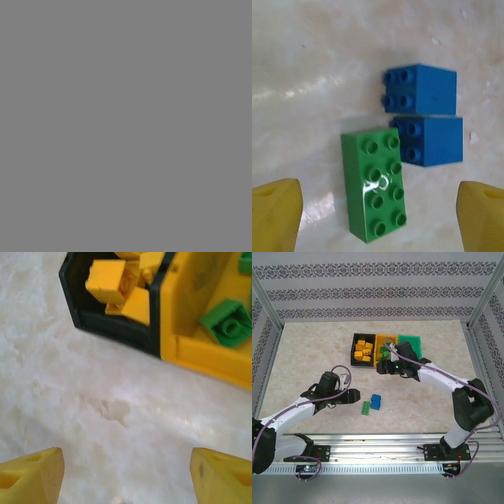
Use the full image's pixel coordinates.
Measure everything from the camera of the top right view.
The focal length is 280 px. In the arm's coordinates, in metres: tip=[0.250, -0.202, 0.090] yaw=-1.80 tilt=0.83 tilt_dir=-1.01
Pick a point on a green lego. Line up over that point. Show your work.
Green lego: pixel (375, 182)
Where the gripper would land: (295, 164)
Error right in the picture: about 0.038 m
Error up in the picture: about -0.011 m
Picture right, in the arm's axes = (cos(yaw), sin(yaw)) = (cos(-1.80), sin(-1.80)) = (-0.227, -0.974)
Picture up, in the arm's axes = (-sin(yaw), cos(yaw)) = (0.974, -0.227)
Move = error right * picture right + error up * picture up = 0.038 * (-0.227, -0.974) + (-0.011) * (0.974, -0.227) = (-0.019, -0.035) m
Goal = tip + move = (0.250, -0.202) + (-0.019, -0.035) = (0.231, -0.237) m
Distance to move = sqrt((-0.019)^2 + (-0.035)^2) = 0.040 m
Lined up to begin with (within 0.02 m)? 0.040 >= 0.02, so no
